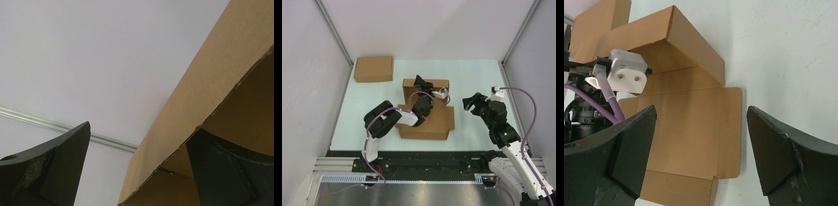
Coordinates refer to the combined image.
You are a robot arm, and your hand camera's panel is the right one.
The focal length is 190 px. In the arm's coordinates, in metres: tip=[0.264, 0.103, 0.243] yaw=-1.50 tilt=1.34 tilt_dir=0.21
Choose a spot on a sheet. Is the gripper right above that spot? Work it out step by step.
Sheet: pixel (690, 131)
Going straight down, the gripper lands at: (771, 143)
Error right in the picture: about -0.161 m
Error up in the picture: about 0.037 m
Picture right, in the arm's axes = (cos(yaw), sin(yaw)) = (cos(-1.50), sin(-1.50)) = (0.071, -0.997)
Picture up, in the arm's axes = (-sin(yaw), cos(yaw)) = (0.997, 0.071)
Move = error right * picture right + error up * picture up = -0.161 * (0.071, -0.997) + 0.037 * (0.997, 0.071) = (0.025, 0.163) m
New position = tip + move = (0.264, 0.103) + (0.025, 0.163) = (0.289, 0.266) m
Distance to move = sqrt(0.025^2 + 0.163^2) = 0.165 m
Lined up (within 0.02 m)? 0.165 >= 0.02, so no
